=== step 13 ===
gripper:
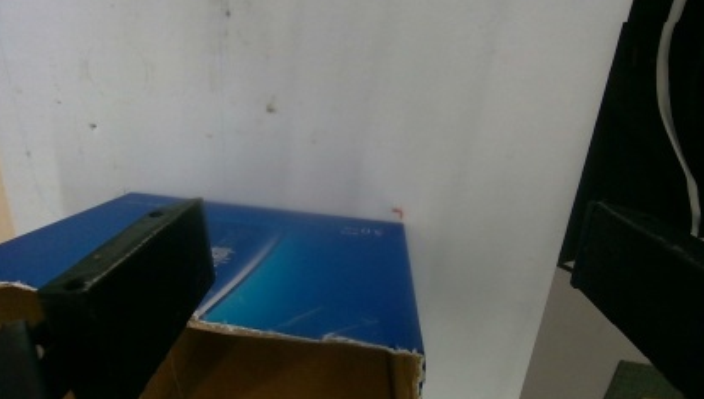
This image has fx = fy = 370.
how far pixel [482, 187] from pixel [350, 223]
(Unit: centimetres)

11.5

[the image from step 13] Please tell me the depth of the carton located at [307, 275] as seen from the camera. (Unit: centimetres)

21.8

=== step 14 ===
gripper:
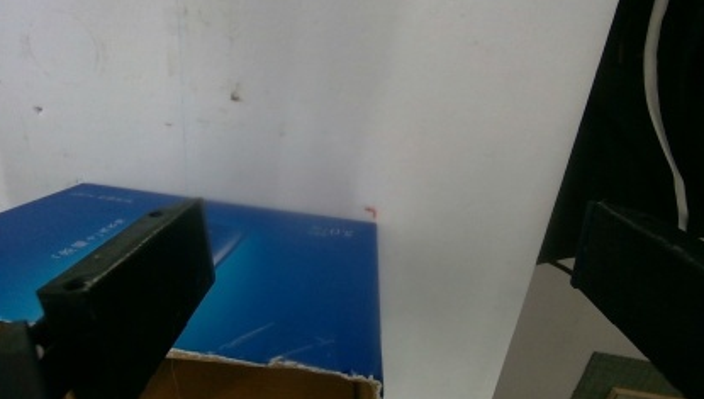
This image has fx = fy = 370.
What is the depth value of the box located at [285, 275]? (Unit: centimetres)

21.2

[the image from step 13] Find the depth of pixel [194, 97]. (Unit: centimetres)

29.9

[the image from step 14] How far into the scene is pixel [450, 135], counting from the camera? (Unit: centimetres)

27.9

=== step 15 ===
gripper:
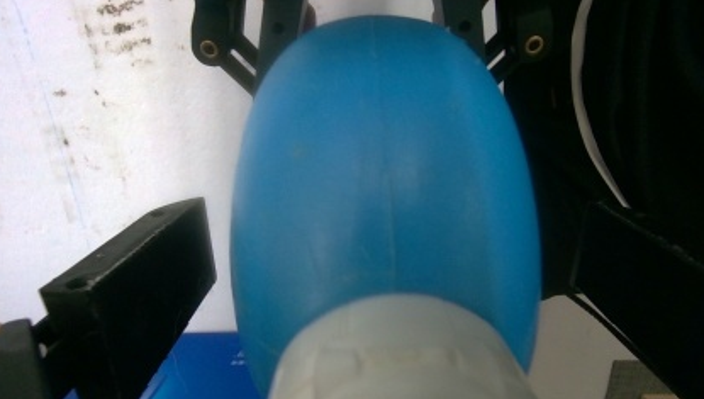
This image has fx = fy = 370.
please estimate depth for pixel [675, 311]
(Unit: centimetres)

6.7

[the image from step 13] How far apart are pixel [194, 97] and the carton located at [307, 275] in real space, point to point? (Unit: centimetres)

18.3

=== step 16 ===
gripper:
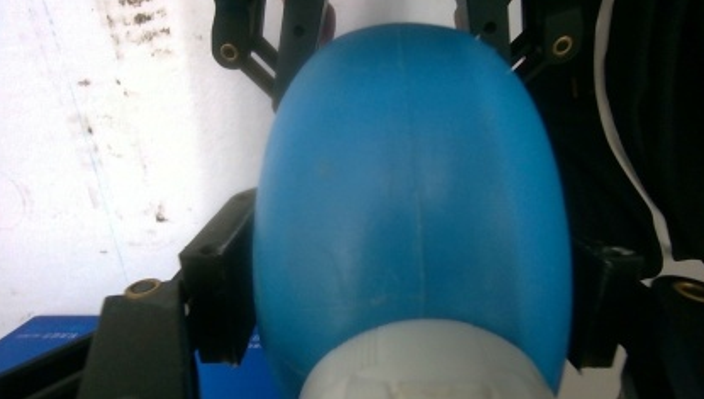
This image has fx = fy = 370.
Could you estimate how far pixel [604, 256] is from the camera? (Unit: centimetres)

7.1

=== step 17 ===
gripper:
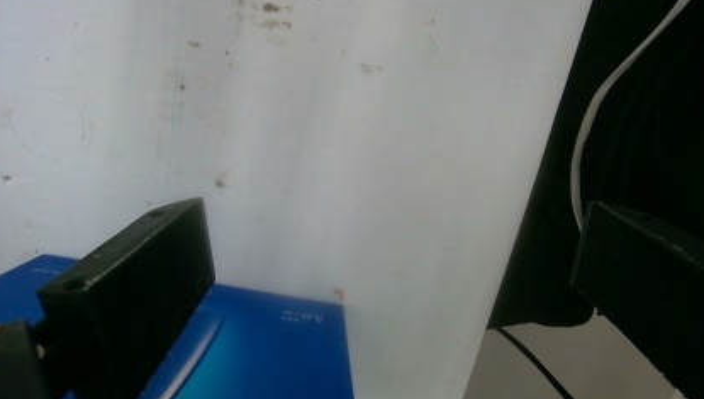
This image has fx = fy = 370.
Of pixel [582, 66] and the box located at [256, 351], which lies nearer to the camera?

box located at [256, 351]

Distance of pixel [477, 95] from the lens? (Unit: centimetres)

29.3

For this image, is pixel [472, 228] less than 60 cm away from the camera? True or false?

True.

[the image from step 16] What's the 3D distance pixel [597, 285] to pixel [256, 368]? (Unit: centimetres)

22.4

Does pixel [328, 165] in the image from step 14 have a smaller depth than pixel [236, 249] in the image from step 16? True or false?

False.

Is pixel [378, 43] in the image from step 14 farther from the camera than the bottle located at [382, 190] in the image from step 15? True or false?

True.

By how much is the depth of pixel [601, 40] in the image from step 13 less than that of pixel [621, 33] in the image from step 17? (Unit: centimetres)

10.8

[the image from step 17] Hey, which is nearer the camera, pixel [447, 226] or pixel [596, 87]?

pixel [447, 226]

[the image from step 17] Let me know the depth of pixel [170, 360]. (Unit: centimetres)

21.2

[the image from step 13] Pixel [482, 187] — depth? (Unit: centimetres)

30.9

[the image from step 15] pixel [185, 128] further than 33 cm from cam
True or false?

False.

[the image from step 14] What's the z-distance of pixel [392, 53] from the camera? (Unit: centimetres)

26.0

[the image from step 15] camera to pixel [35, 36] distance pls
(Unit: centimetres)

22.8

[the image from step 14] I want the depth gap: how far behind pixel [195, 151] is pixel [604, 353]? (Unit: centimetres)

89.4

